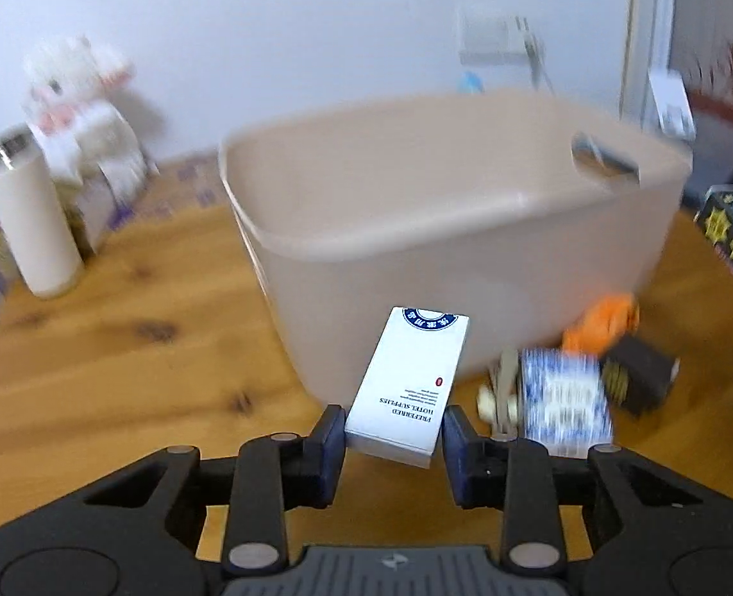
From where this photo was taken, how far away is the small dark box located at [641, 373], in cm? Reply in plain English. The z-distance from the camera to the small dark box located at [641, 373] is 23.6 centimeters.
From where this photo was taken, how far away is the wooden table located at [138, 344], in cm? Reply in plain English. The z-distance from the camera to the wooden table located at [138, 344] is 33.3 centimeters.
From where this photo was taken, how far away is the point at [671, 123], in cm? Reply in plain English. The z-distance from the camera to the point at [671, 123] is 60.3 centimeters.
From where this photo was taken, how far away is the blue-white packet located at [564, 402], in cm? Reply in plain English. The z-distance from the camera to the blue-white packet located at [564, 402] is 23.7 centimeters.
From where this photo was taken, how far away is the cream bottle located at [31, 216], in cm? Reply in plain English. The z-distance from the camera to the cream bottle located at [31, 216] is 35.2 centimeters.
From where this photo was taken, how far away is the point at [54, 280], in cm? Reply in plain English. The z-distance from the camera to the point at [54, 280] is 39.2 centimeters.
